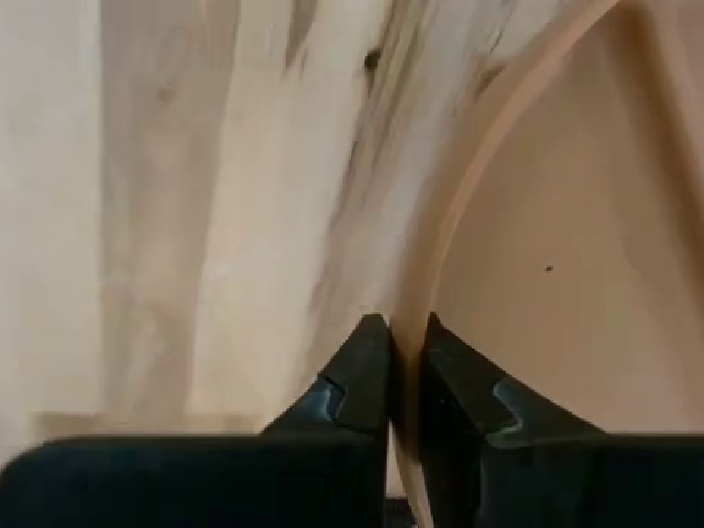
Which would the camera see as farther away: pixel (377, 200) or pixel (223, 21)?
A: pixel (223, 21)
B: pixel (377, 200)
B
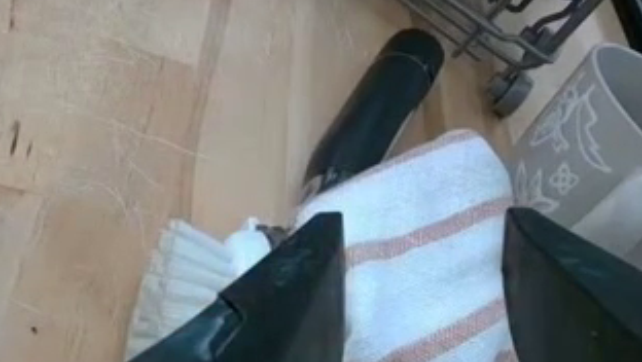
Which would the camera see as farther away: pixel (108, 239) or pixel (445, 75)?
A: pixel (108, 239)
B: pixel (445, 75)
B
